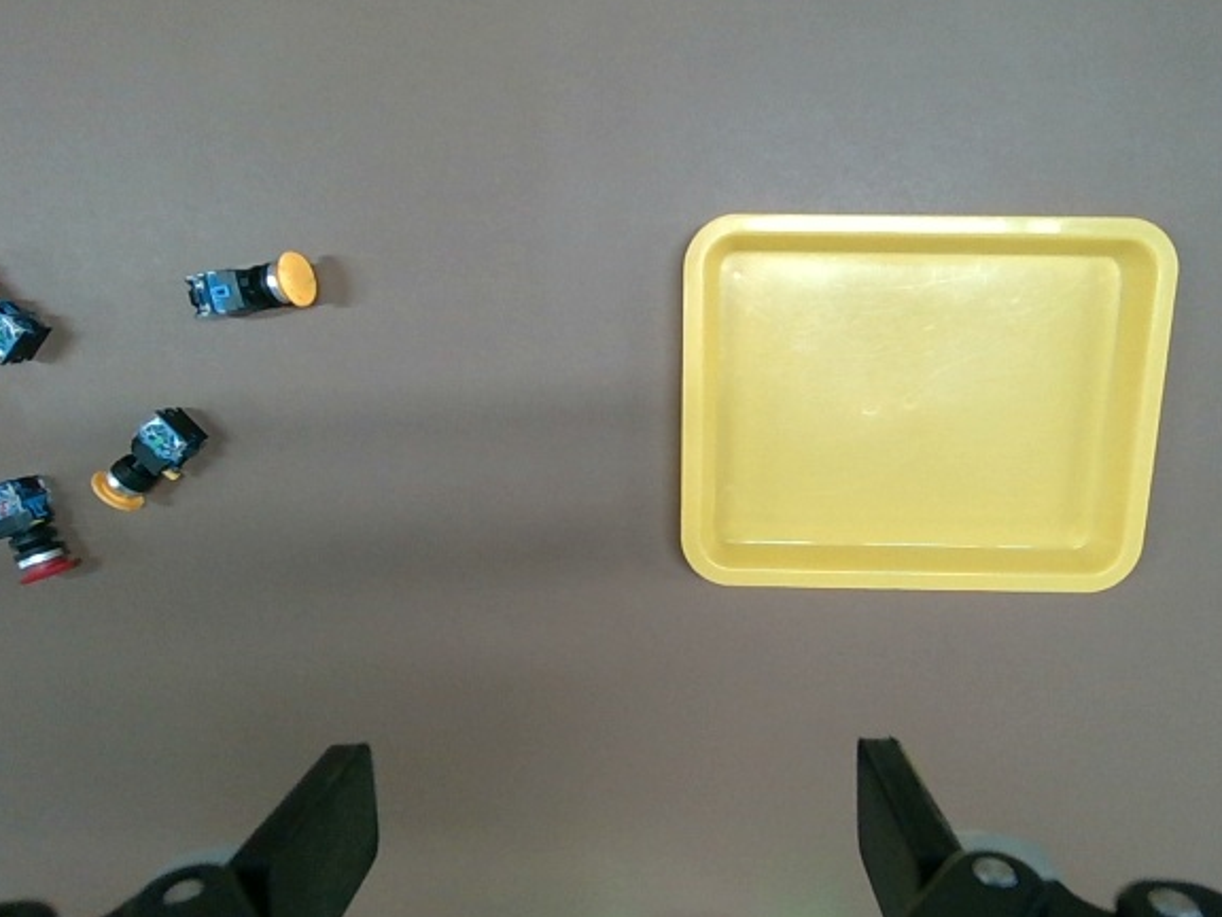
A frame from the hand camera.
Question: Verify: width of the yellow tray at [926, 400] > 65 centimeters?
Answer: No

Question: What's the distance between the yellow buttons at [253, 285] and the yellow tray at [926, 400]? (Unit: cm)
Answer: Approx. 48.5 centimeters

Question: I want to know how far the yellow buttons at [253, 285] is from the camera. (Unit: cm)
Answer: Approx. 57.1 centimeters

